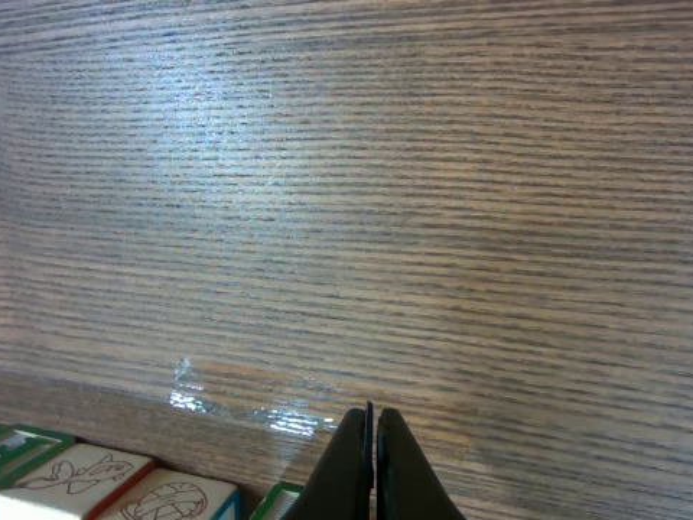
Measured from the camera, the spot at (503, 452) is 0.119 metres away.
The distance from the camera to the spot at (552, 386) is 0.112 metres.
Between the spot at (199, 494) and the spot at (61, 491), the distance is 0.037 metres.
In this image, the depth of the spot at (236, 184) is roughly 0.129 metres.
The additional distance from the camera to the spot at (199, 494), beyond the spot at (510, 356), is 0.025 metres.
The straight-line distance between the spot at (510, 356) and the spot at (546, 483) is 0.035 metres.
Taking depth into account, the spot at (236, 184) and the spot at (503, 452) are 0.100 metres apart.
